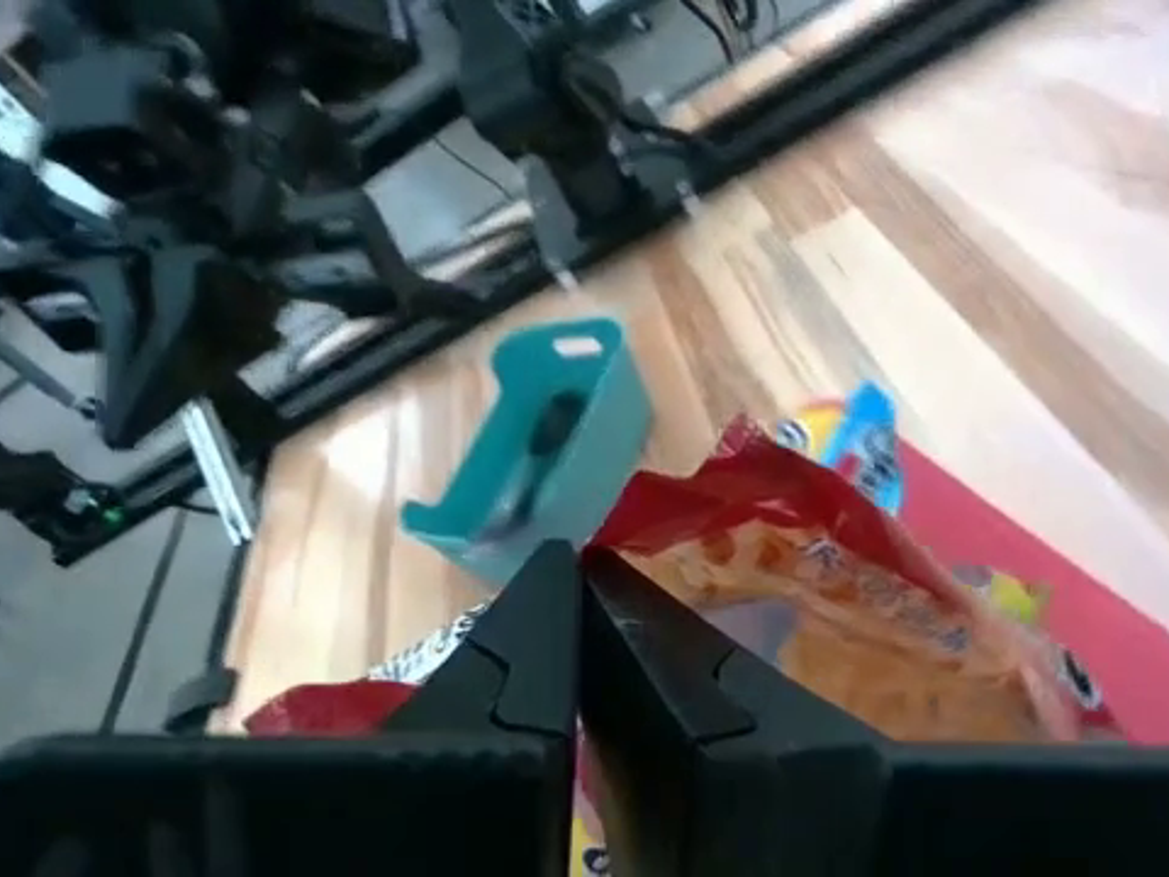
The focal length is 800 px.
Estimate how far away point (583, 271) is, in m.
0.61
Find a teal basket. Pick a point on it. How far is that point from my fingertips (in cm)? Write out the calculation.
Where the fingertips would meet: pixel (582, 579), depth ≈ 10.9 cm
Teal basket: pixel (556, 356), depth ≈ 49.2 cm
Forward = object depth − fingertip depth = 49.2 − 10.9 = 38.3 cm
Right of the fingertips ≈ 2.1 cm
Down from the fingertips ≈ -7.2 cm
Total distance = √(forward² + right² + down²) = √(38.3² + 2.1² + (-7.2)²) = 39.0 cm
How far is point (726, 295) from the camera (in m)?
0.50
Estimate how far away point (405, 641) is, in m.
0.46
